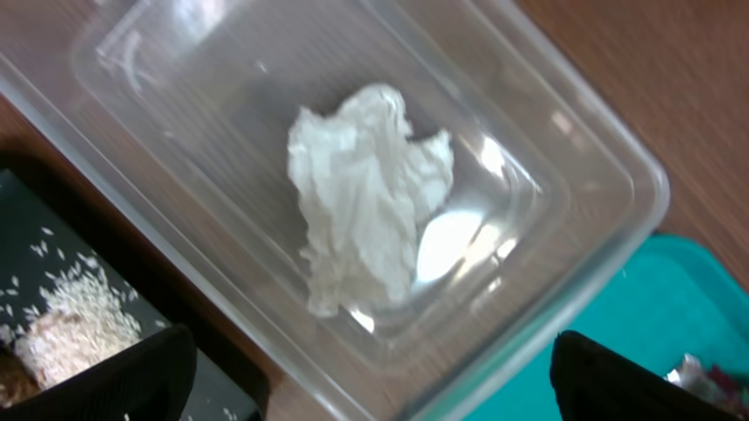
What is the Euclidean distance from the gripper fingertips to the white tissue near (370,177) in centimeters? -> 13.5 cm.
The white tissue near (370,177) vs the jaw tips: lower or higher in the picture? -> Higher.
